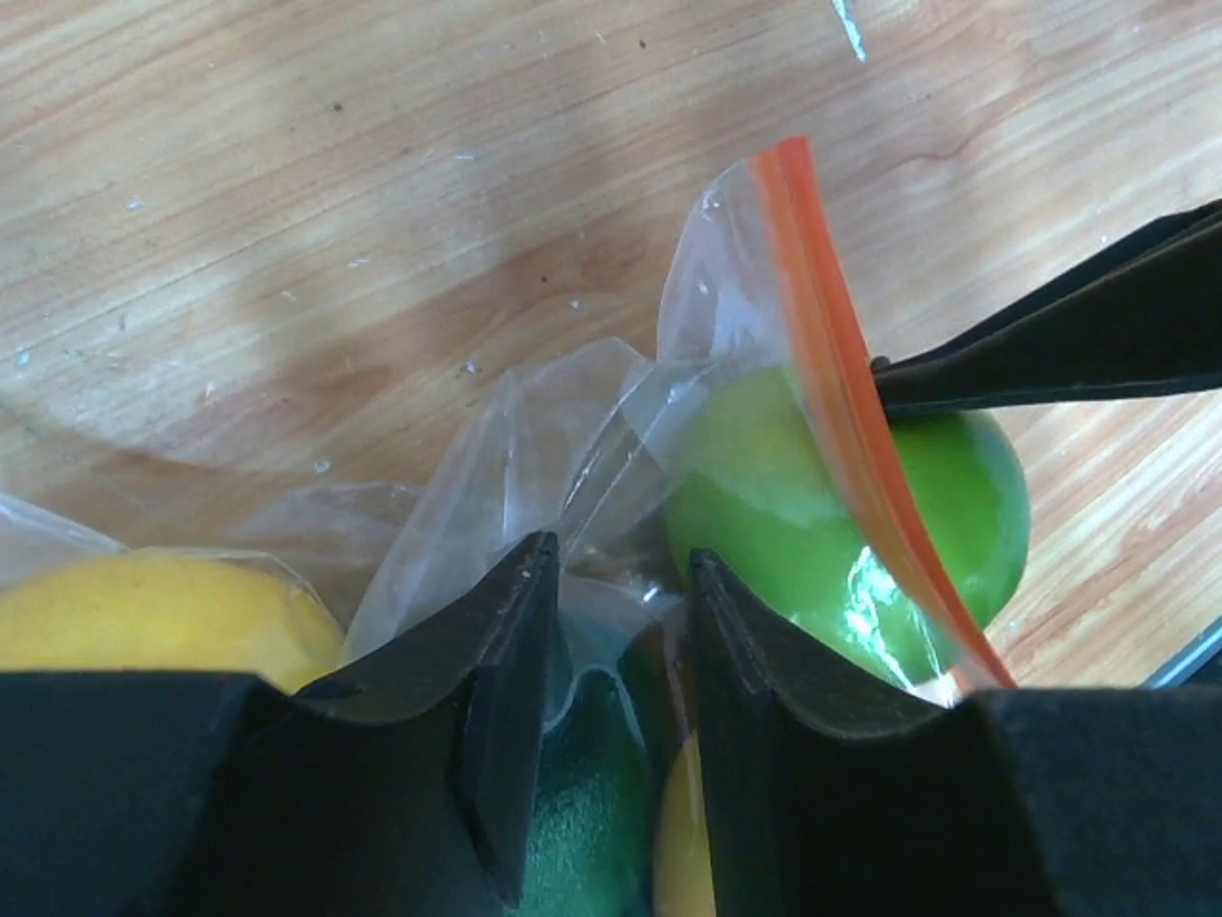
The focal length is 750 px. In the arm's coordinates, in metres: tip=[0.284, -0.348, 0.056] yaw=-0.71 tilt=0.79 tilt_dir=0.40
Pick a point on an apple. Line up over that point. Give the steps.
Apple: pixel (757, 501)
Going straight down, the gripper lands at: (586, 533)
Gap right in the picture ≈ 0.022 m
Gap up in the picture ≈ 0.014 m
Picture right, in the arm's axes = (cos(yaw), sin(yaw)) = (cos(-0.71), sin(-0.71)) = (0.758, -0.652)
Picture up, in the arm's axes = (-sin(yaw), cos(yaw)) = (0.652, 0.758)
Move = gap right × picture right + gap up × picture up = 0.022 × (0.758, -0.652) + 0.014 × (0.652, 0.758) = (0.026, -0.004) m
Goal = tip + move = (0.284, -0.348) + (0.026, -0.004) = (0.310, -0.352) m
Distance to move = √(0.026² + (-0.004)²) = 0.026 m
Lined up to begin with (within 0.02 m)? 0.026 ≥ 0.02, so no
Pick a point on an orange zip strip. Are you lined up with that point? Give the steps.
Orange zip strip: pixel (846, 415)
Going straight down, the gripper lands at: (586, 533)
Gap right in the picture ≈ 0.034 m
Gap up in the picture ≈ 0.031 m
Picture right, in the arm's axes = (cos(yaw), sin(yaw)) = (cos(-0.71), sin(-0.71)) = (0.758, -0.652)
Picture up, in the arm's axes = (-sin(yaw), cos(yaw)) = (0.652, 0.758)
Move = gap right × picture right + gap up × picture up = 0.034 × (0.758, -0.652) + 0.031 × (0.652, 0.758) = (0.046, 0.001) m
Goal = tip + move = (0.284, -0.348) + (0.046, 0.001) = (0.330, -0.347) m
Distance to move = √(0.046² + 0.001²) = 0.046 m
Lined up (within 0.02 m)? 0.046 ≥ 0.02, so no
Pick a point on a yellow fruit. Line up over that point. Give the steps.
Yellow fruit: pixel (146, 610)
Going straight down, the gripper lands at: (586, 533)
Gap right in the picture ≈ -0.082 m
Gap up in the picture ≈ 0.001 m
Picture right, in the arm's axes = (cos(yaw), sin(yaw)) = (cos(-0.71), sin(-0.71)) = (0.758, -0.652)
Picture up, in the arm's axes = (-sin(yaw), cos(yaw)) = (0.652, 0.758)
Move = gap right × picture right + gap up × picture up = -0.082 × (0.758, -0.652) + 0.001 × (0.652, 0.758) = (-0.062, 0.054) m
Goal = tip + move = (0.284, -0.348) + (-0.062, 0.054) = (0.222, -0.294) m
Distance to move = √((-0.062)² + 0.054²) = 0.082 m
Lined up to begin with (within 0.02 m)? 0.082 ≥ 0.02, so no
